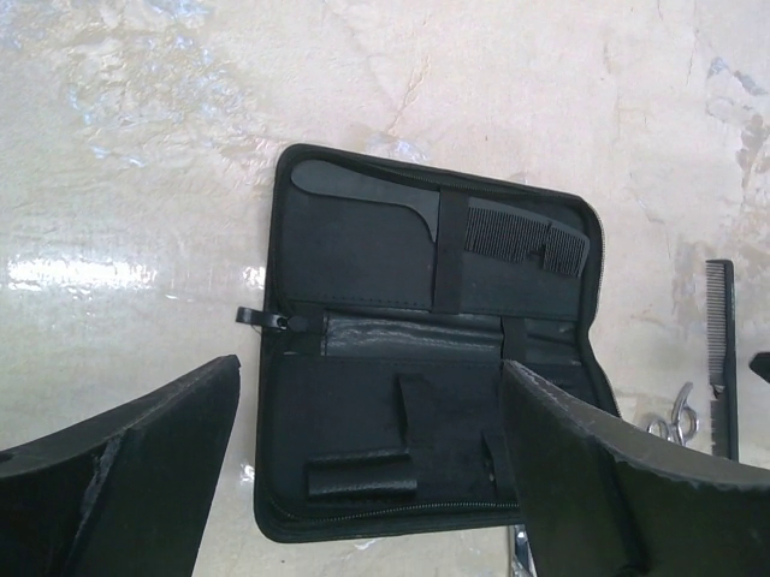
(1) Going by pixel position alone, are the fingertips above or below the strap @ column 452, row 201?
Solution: Below.
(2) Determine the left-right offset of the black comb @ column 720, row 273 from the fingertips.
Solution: 28 cm right.
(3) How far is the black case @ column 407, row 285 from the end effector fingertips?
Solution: 14 cm.
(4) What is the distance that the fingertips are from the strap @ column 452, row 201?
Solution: 17 cm.
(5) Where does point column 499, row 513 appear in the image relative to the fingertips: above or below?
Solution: Below.
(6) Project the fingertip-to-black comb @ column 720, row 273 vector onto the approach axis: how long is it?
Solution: 18 cm.
